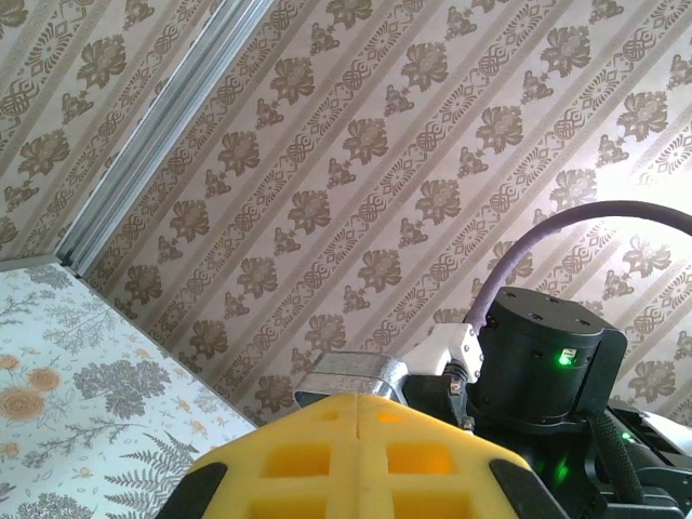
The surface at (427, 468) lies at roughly 7.3 centimeters from the camera.
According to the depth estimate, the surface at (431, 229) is 63.4 centimeters from the camera.
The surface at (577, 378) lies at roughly 20.6 centimeters from the camera.
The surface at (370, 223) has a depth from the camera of 64.2 centimeters.
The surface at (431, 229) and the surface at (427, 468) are 57.8 centimeters apart.
